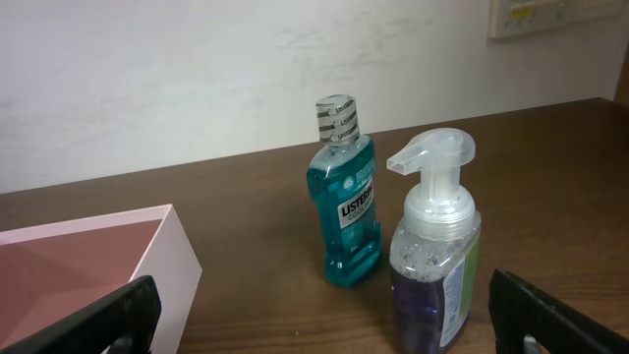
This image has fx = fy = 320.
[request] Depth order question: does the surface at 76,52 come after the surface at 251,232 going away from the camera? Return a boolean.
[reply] True
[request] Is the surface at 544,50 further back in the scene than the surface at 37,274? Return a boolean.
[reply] True
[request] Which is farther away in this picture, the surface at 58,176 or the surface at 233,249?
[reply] The surface at 58,176.
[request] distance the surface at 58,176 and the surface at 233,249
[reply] Around 50.4 cm.
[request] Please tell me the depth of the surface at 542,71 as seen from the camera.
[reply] Around 58.5 cm.
